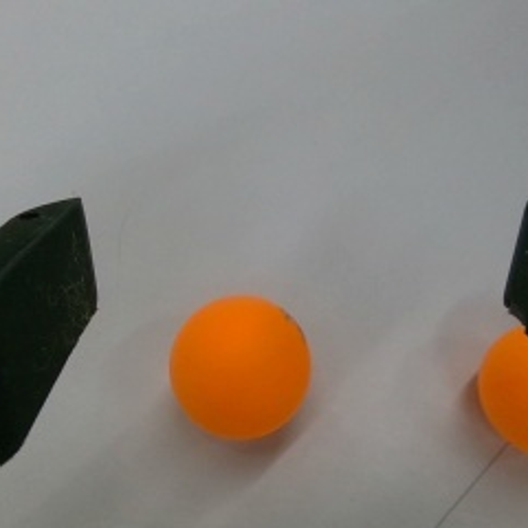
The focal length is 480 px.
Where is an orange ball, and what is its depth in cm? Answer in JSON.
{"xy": [240, 357], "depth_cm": 12.2}
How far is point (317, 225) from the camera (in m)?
0.18
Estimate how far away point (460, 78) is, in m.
0.23
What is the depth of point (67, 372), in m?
0.15
